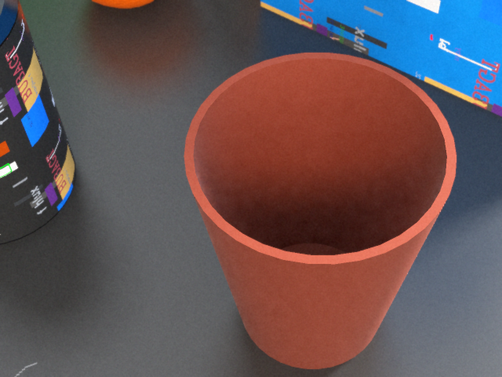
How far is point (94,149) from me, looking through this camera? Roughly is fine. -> Approximately 39 centimeters
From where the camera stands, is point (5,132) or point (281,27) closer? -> Point (5,132)
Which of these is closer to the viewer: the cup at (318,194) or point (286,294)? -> Point (286,294)
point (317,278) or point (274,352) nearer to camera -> Point (317,278)
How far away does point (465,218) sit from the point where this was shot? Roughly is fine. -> Approximately 36 centimeters
